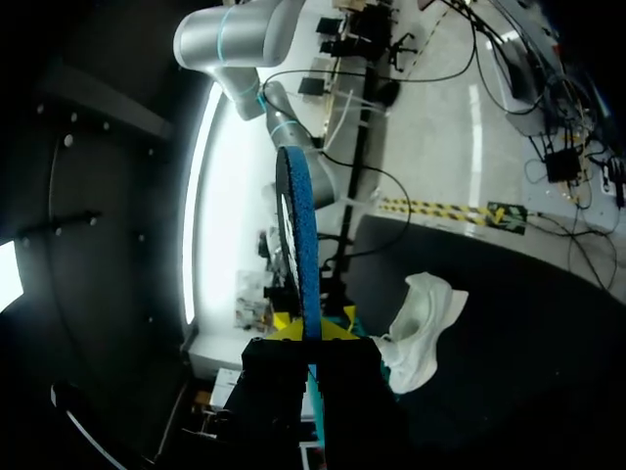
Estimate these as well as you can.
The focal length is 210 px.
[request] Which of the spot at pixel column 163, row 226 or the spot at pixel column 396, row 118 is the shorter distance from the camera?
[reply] spot at pixel column 396, row 118
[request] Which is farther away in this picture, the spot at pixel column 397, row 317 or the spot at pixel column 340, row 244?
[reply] spot at pixel column 340, row 244
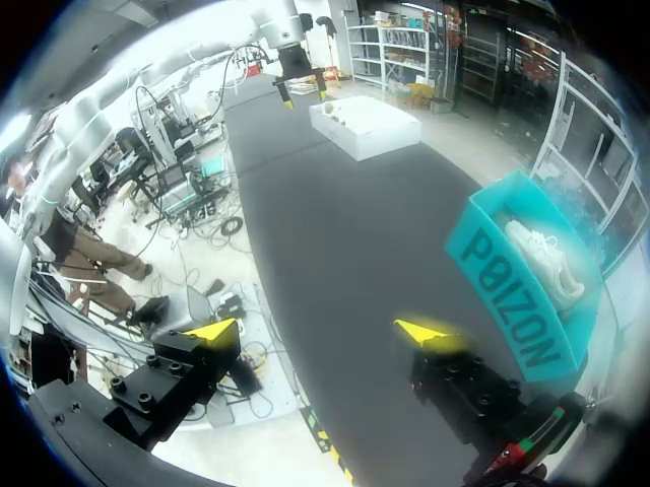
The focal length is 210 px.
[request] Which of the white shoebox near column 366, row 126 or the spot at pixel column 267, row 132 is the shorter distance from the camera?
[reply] white shoebox near column 366, row 126
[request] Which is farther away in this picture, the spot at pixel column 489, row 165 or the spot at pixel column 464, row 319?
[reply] spot at pixel column 489, row 165
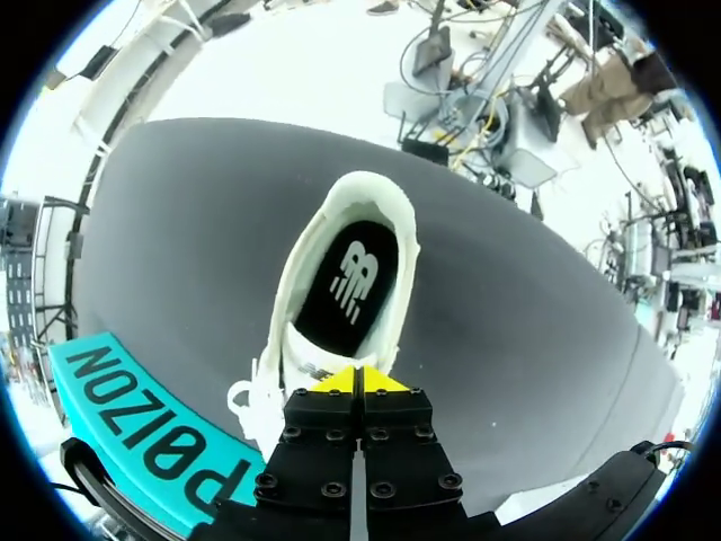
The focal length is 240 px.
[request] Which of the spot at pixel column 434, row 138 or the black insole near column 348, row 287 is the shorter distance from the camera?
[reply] black insole near column 348, row 287
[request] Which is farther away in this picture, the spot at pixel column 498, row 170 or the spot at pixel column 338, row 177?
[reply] spot at pixel column 498, row 170
